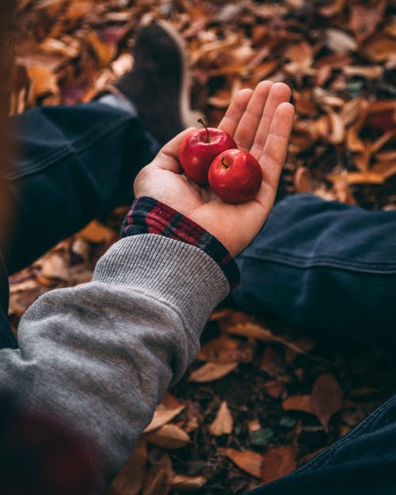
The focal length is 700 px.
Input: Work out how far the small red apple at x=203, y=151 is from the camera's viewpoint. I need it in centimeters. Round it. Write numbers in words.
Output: sixty-six centimetres
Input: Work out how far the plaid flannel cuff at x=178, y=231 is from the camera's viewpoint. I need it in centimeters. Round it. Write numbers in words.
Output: fifty-seven centimetres
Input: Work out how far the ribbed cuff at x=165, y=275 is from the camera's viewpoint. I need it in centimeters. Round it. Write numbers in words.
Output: fifty-four centimetres
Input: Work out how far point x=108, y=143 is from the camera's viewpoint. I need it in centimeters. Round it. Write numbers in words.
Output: seventy-five centimetres
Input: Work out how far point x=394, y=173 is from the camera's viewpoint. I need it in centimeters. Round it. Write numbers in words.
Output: eighty-six centimetres
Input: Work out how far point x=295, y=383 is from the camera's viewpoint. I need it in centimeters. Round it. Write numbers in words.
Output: seventy-two centimetres
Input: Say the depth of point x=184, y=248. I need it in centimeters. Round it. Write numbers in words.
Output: fifty-five centimetres
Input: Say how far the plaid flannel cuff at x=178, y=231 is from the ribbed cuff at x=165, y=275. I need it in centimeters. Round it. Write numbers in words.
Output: five centimetres
